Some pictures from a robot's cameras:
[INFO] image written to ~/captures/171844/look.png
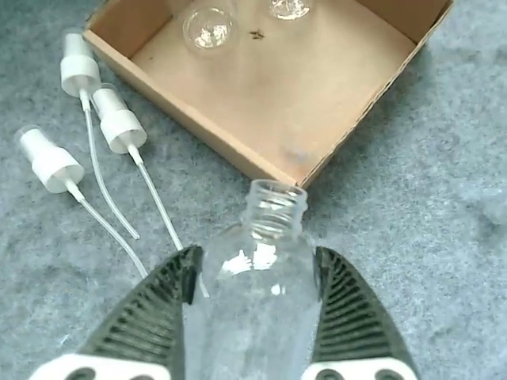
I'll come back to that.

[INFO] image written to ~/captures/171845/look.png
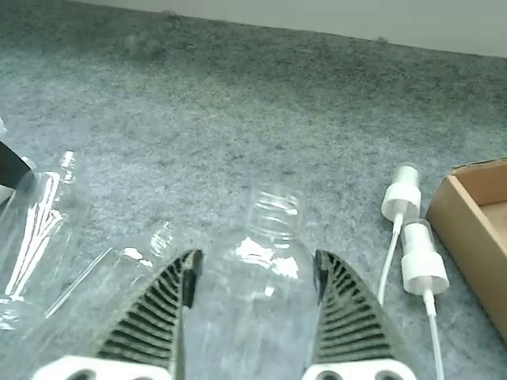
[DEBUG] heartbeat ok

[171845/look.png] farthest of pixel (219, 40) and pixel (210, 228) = pixel (219, 40)
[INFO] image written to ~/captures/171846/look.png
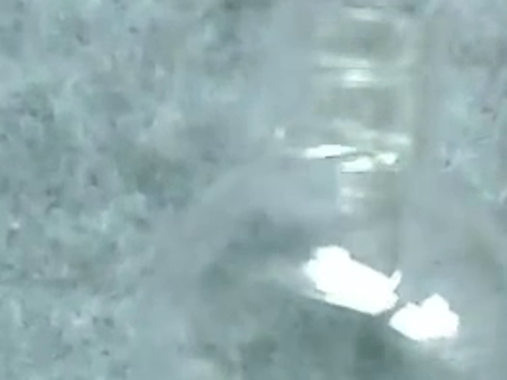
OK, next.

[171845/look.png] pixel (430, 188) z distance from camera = 25.6 centimeters
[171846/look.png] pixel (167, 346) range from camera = 11.8 centimeters
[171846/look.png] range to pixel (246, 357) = 11.5 centimeters
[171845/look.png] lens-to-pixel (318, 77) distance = 34.4 centimeters
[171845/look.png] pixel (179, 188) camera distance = 25.6 centimeters
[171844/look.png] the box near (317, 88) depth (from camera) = 23.7 centimeters
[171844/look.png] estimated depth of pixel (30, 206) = 22.1 centimeters
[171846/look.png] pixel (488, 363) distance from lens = 11.4 centimeters
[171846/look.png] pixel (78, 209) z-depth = 12.5 centimeters
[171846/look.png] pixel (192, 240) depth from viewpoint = 12.1 centimeters
